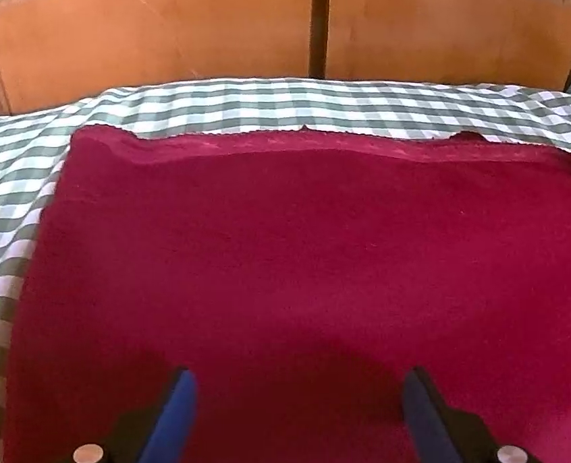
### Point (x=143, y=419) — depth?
0.084 m

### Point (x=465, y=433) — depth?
0.077 m

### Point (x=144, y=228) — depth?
0.170 m

